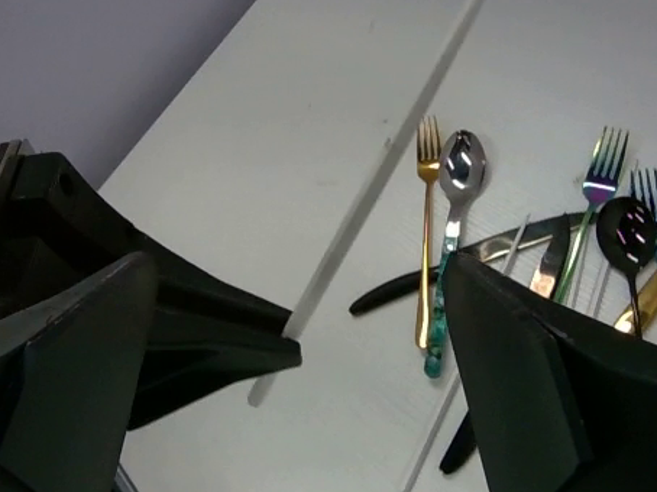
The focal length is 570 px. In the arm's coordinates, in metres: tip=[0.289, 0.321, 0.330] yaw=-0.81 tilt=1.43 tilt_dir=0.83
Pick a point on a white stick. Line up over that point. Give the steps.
White stick: pixel (361, 209)
Going straight down, the gripper lands at: (500, 436)
Error right in the picture ≈ -0.092 m
Error up in the picture ≈ 0.202 m
Picture right, in the arm's axes = (cos(yaw), sin(yaw)) = (cos(-0.81), sin(-0.81)) = (0.689, -0.724)
Picture up, in the arm's axes = (-sin(yaw), cos(yaw)) = (0.724, 0.689)
Move = error right * picture right + error up * picture up = -0.092 * (0.689, -0.724) + 0.202 * (0.724, 0.689) = (0.083, 0.206) m
Target = tip + move = (0.289, 0.321) + (0.083, 0.206) = (0.372, 0.527) m
Length of the move = sqrt(0.083^2 + 0.206^2) = 0.222 m
Lined up already (within 0.02 m)? 0.222 >= 0.02, so no
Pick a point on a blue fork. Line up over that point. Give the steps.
Blue fork: pixel (653, 196)
Going straight down, the gripper lands at: (500, 436)
Error right in the picture ≈ 0.140 m
Error up in the picture ≈ 0.158 m
Picture right, in the arm's axes = (cos(yaw), sin(yaw)) = (cos(-0.81), sin(-0.81)) = (0.689, -0.724)
Picture up, in the arm's axes = (-sin(yaw), cos(yaw)) = (0.724, 0.689)
Move = error right * picture right + error up * picture up = 0.140 * (0.689, -0.724) + 0.158 * (0.724, 0.689) = (0.211, 0.008) m
Target = tip + move = (0.289, 0.321) + (0.211, 0.008) = (0.500, 0.329) m
Length of the move = sqrt(0.211^2 + 0.008^2) = 0.211 m
Lined up already (within 0.02 m)? 0.211 >= 0.02, so no
